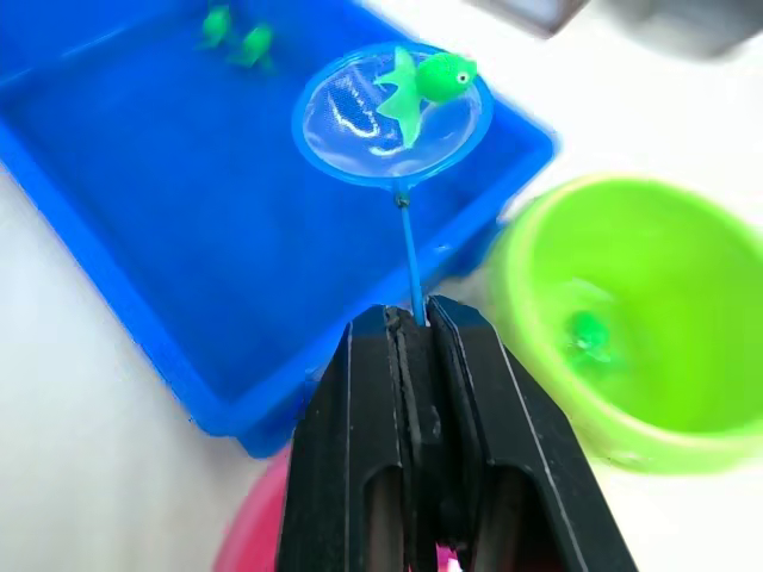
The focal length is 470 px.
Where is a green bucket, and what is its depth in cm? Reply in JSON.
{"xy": [626, 283], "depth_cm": 23.0}
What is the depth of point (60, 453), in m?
0.218
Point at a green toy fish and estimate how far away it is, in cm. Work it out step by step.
Position in the image: (444, 76)
Opposite edges: (385, 116), (447, 52)
Apparent span = √((447 − 385)² + (116 − 52)²) = 89 px
Actual span ≈ 3.5 cm
Distance = focal length × actual span ÷ apparent span = 470 × 3.5 ÷ 89 = 18.5 cm
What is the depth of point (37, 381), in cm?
23.2
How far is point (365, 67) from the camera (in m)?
0.192
